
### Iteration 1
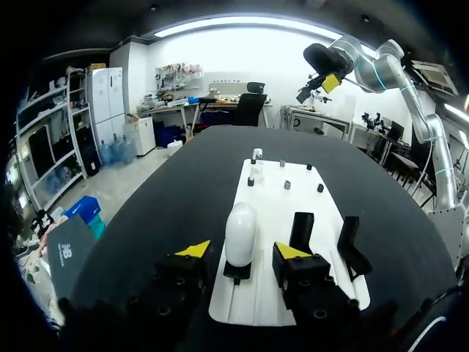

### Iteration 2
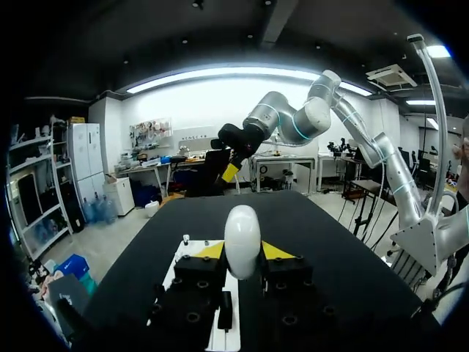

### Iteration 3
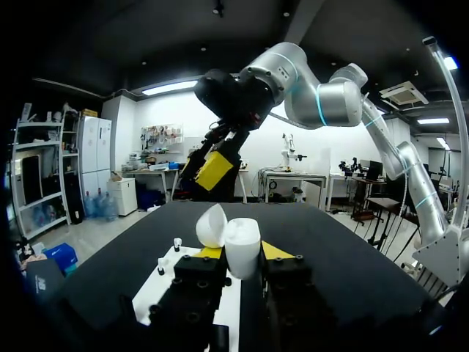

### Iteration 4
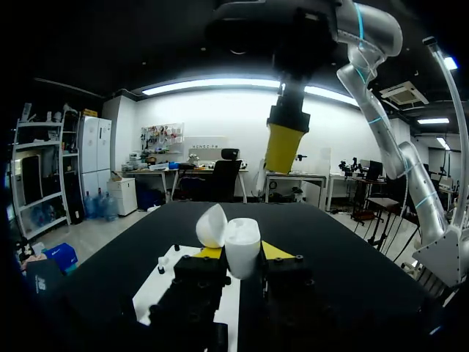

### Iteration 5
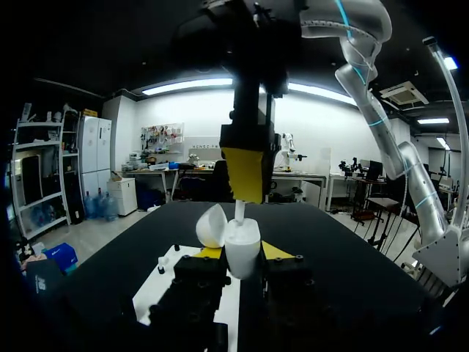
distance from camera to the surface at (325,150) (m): 2.61
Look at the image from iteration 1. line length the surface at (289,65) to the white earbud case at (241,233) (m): 3.20
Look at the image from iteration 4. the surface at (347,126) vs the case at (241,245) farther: surface at (347,126)
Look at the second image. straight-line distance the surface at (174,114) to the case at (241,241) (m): 3.43
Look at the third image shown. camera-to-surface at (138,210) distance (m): 2.33
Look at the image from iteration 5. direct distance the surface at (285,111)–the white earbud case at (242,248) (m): 3.31
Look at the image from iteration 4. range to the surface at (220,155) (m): 3.01
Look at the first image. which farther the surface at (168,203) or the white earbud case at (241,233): surface at (168,203)
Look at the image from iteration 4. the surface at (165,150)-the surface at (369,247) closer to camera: surface at (369,247)
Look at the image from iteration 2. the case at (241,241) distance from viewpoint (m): 0.10
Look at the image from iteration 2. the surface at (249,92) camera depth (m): 2.80
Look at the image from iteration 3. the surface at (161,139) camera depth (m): 2.94
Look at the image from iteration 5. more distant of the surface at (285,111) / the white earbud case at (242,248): surface at (285,111)
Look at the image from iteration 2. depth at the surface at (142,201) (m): 2.41
